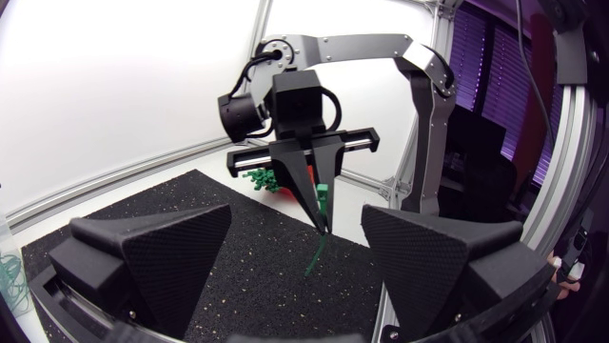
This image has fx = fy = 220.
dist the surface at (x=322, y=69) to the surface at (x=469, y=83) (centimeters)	226.7
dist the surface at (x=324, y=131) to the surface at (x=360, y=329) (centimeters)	31.3
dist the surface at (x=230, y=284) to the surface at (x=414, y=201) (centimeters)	38.1
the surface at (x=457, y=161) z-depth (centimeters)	147.9
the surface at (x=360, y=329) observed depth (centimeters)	25.1
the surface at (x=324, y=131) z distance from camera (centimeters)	21.4
